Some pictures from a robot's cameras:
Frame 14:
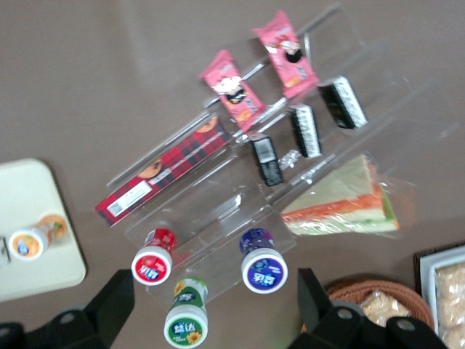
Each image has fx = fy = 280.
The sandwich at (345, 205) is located 0.229 m from the end effector's fingertips.
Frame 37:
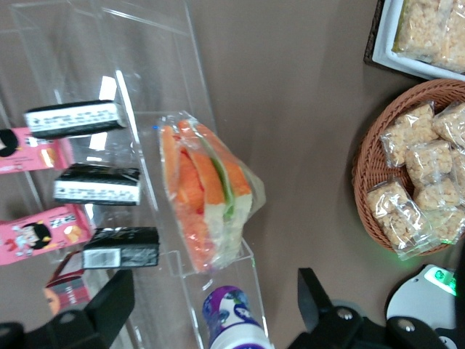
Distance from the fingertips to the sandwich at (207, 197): 0.045 m.
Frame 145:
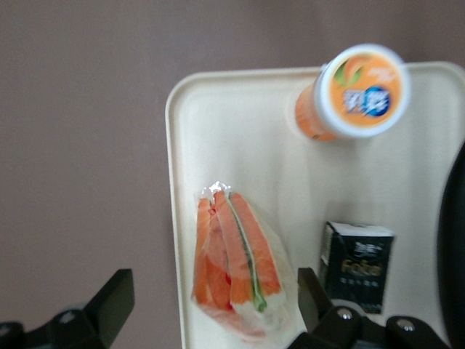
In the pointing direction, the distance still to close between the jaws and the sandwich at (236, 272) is 0.012 m.
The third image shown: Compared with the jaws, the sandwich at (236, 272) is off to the right.
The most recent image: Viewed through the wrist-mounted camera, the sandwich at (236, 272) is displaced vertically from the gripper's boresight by 0.007 m down.
